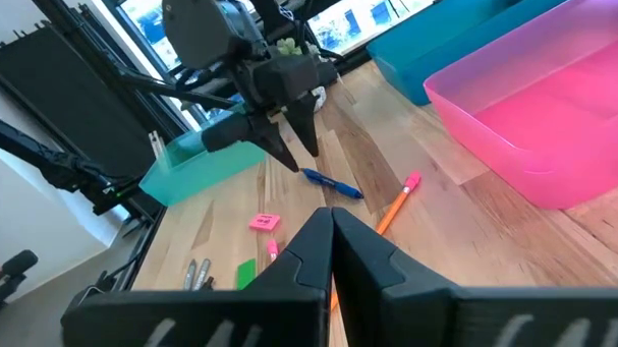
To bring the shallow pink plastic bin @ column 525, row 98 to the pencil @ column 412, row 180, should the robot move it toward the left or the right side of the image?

Left.

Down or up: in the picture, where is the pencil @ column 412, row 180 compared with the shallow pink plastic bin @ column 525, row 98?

Down.

